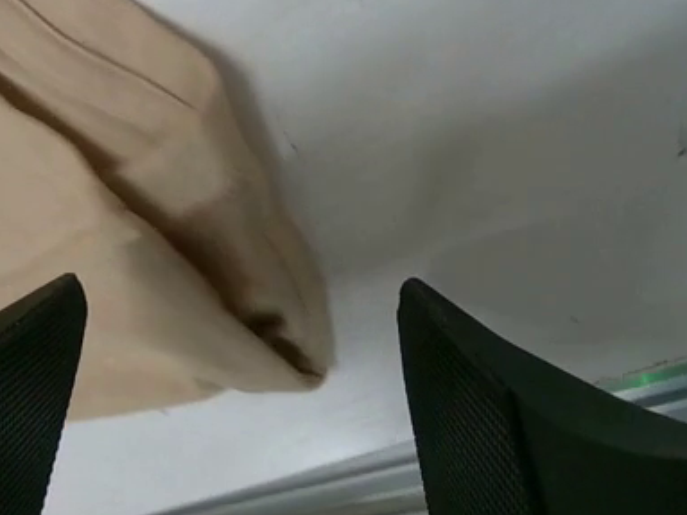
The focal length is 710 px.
The point at 126,83 is at a depth of 140 mm.
The real-world distance between the metal rail @ 391,492 and the point at 628,239 is approximately 111 mm.
Measured from the camera, the metal rail @ 391,492 is 215 mm away.
In this image, the depth of the point at 628,239 is roughly 143 mm.
